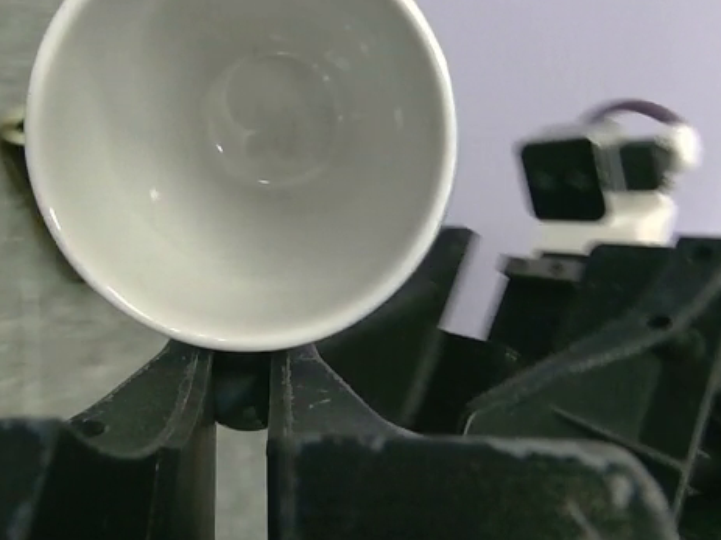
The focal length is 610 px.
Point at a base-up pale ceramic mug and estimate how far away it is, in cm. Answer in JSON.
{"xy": [240, 128], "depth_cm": 12.6}
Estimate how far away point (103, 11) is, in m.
0.094
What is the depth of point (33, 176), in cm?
9.1
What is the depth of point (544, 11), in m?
0.676
